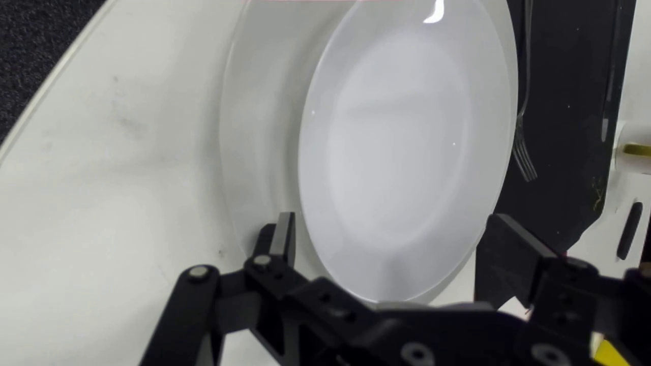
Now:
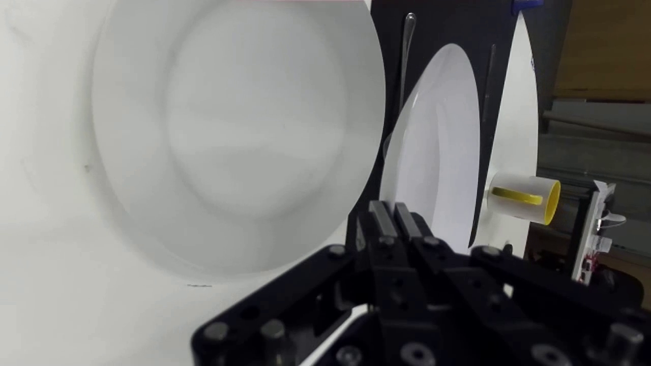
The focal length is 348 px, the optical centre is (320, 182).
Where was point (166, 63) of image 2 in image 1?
[288, 114]
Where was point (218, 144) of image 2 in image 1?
[347, 188]
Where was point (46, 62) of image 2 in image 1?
[162, 148]
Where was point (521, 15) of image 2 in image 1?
out of view
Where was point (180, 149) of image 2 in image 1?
[312, 208]
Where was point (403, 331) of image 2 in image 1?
on the gripper
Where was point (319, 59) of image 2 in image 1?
[441, 52]
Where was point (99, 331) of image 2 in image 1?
out of view
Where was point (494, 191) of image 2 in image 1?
[626, 149]
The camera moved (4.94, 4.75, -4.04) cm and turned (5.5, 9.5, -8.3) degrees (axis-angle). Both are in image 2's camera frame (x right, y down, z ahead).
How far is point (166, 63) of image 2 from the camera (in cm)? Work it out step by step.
In image 1: (288, 114)
Lens distortion: small
With the camera's turn undone = (288, 114) rotated by (-5.5, -9.5, 8.3) degrees = (237, 139)
Disparity in y = 139 - 63 = 76 px
Pixels from centre = 139 - 182 = -43 px
Depth = (focal length * move down - pixels from centre * move ahead) / disparity = (348 * 4.75 - (-43) * (-4.04)) / 76 = (1653 - 173.72) / 76 = 1479.28 / 76 = 19.5 cm
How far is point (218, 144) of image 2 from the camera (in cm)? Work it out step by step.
In image 1: (347, 188)
Lens distortion: small
With the camera's turn undone = (347, 188) rotated by (-5.5, -9.5, 8.3) degrees = (286, 221)
Disparity in y = 221 - 144 = 77 px
Pixels from centre = 221 - 182 = 39 px
Depth = (focal length * move down - pixels from centre * move ahead) / disparity = (348 * 4.75 - 39 * (-4.04)) / 77 = (1653 - (-157.56)) / 77 = 1810.56 / 77 = 23.5 cm
